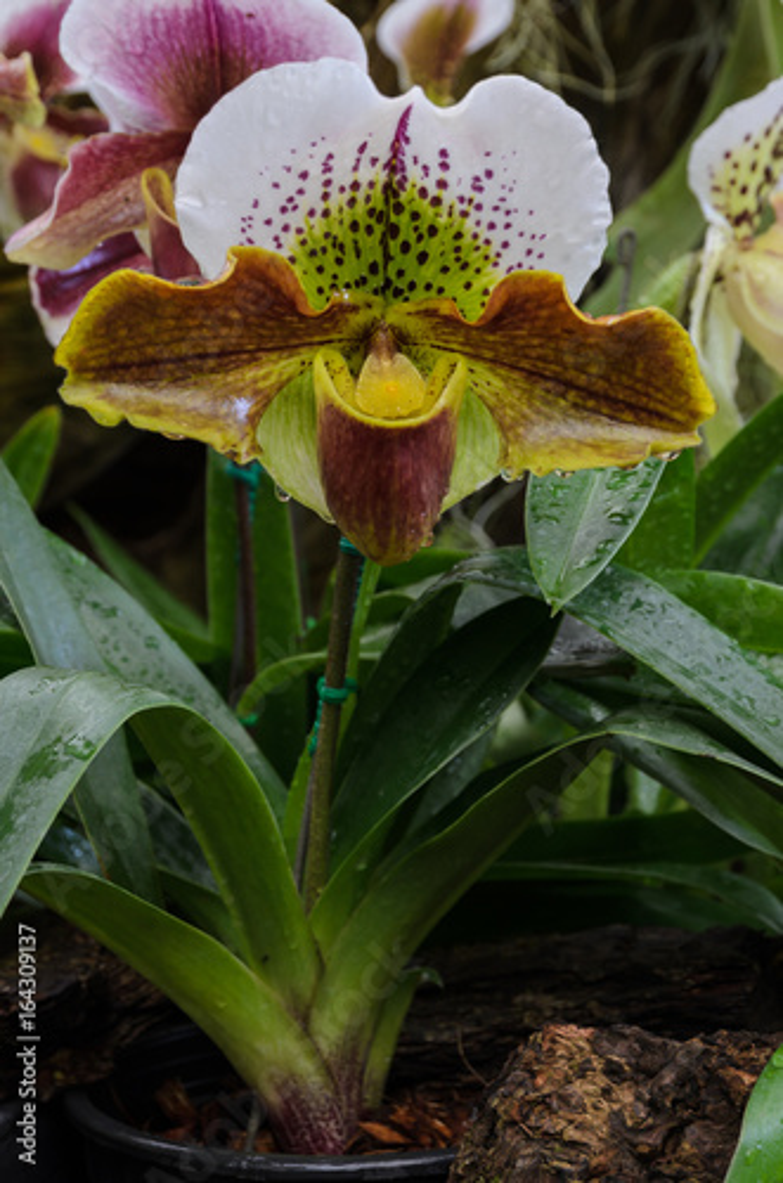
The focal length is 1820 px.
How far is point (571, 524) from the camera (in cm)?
30.9
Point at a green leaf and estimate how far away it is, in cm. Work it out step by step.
Position in the image: (422, 900)
Edge pixels: (311, 1028), (590, 737)
Apparent size = √((590 − 311)² + (1028 − 737)²) = 403 px
Physical size ≈ 7.4 cm
Distance = focal length × physical size / apparent size = 1820 × 7.4 / 403 = 33.4 cm
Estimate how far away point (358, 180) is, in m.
0.29
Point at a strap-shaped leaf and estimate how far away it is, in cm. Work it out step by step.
Position in the image: (199, 985)
Edge pixels: (39, 867), (332, 1096)
Apparent size = √((332 − 39)² + (1096 − 867)²) = 372 px
Physical size ≈ 6.7 cm
Distance = focal length × physical size / apparent size = 1820 × 6.7 / 372 = 32.8 cm
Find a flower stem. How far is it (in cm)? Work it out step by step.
Position in the image: (327, 727)
Edge pixels: (308, 907), (351, 547)
Apparent size = √((351 − 308)² + (907 − 547)²) = 363 px
Physical size ≈ 6.4 cm
Distance = focal length × physical size / apparent size = 1820 × 6.4 / 363 = 32.1 cm
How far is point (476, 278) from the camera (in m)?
0.30
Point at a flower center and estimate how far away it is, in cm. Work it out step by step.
Position in the image: (389, 382)
Edge pixels: (374, 332), (400, 417)
Apparent size = √((400 − 374)² + (417 − 332)²) = 89 px
Physical size ≈ 1.4 cm
Distance = focal length × physical size / apparent size = 1820 × 1.4 / 89 = 28.6 cm
